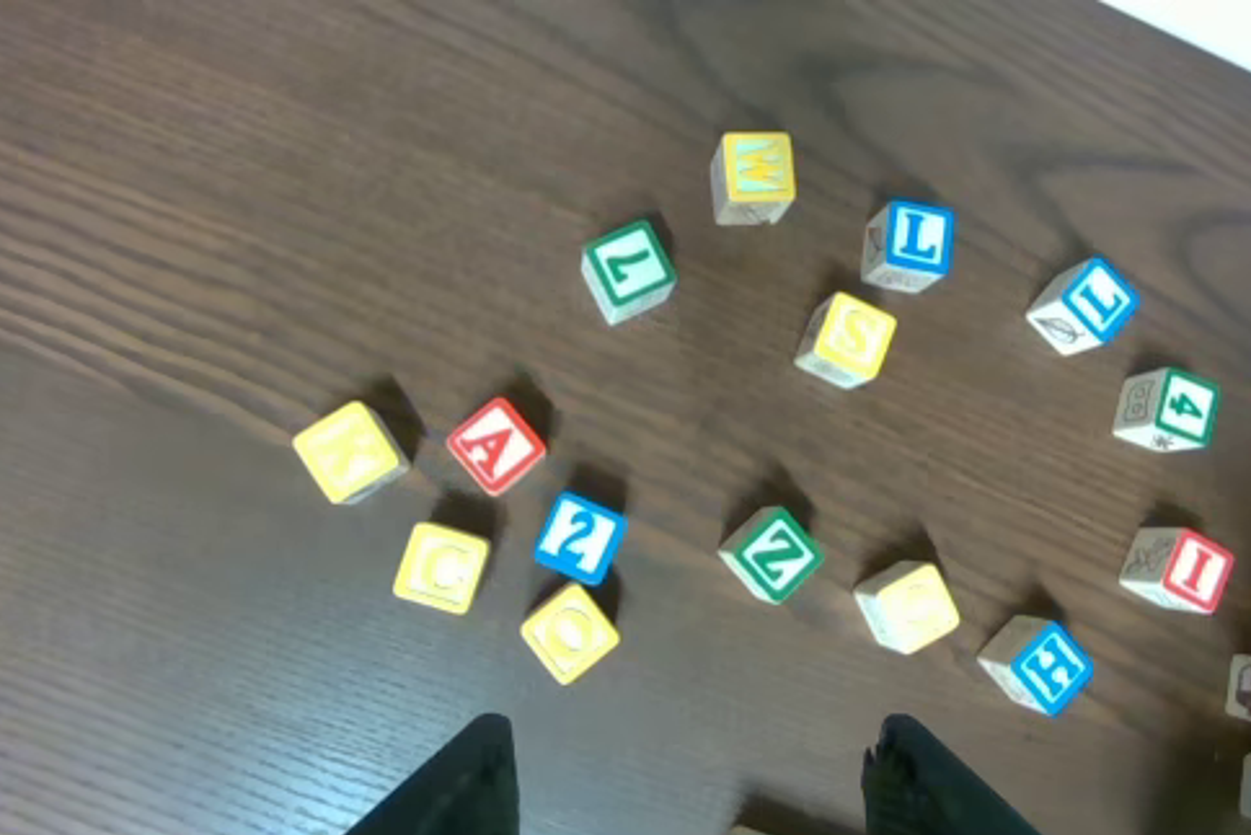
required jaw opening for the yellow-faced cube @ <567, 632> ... 3.0 cm
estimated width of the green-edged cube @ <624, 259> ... 3.5 cm
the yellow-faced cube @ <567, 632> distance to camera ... 33.5 cm
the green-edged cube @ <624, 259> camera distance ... 34.9 cm
